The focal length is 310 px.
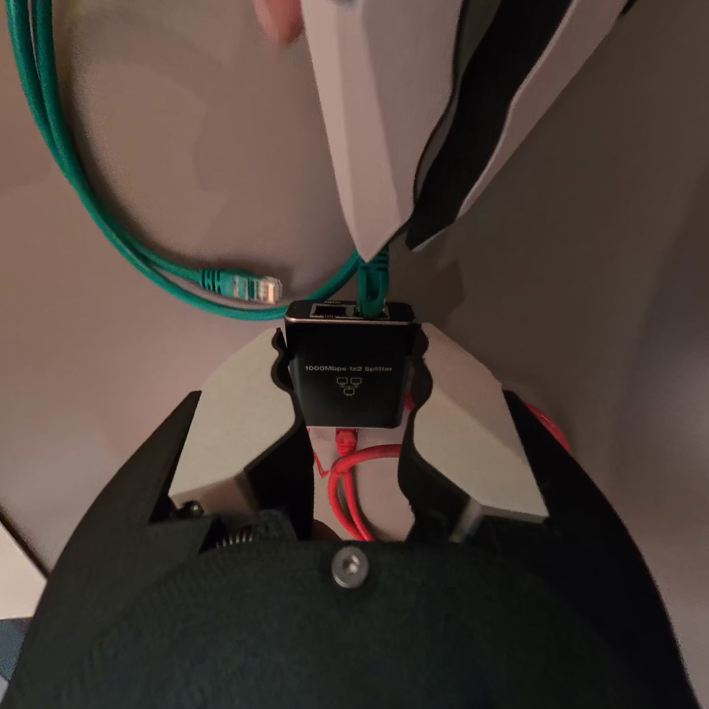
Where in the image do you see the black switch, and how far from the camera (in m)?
(349, 383), 0.134 m

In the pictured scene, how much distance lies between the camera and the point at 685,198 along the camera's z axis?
139 mm

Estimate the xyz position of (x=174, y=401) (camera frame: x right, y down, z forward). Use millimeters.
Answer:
(-113, 29, 193)

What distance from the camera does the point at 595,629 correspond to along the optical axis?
4.6 cm

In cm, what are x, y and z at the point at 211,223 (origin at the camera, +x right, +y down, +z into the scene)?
(-7.3, -6.6, 15.5)

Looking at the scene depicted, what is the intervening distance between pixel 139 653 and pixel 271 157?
16.7cm

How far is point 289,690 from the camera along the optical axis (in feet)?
0.12

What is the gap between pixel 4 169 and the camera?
0.15 metres

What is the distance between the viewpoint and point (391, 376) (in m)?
0.13

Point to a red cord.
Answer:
(349, 486)

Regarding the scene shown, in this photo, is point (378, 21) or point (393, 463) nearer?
point (378, 21)

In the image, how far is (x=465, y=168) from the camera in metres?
0.08

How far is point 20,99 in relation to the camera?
0.14 meters

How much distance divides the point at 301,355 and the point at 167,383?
113 millimetres

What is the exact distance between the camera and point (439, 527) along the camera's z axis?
5.7 centimetres

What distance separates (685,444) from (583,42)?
0.725 ft

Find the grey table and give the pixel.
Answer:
(145,145)

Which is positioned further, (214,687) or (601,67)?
(601,67)

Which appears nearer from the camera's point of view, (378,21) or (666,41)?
(378,21)
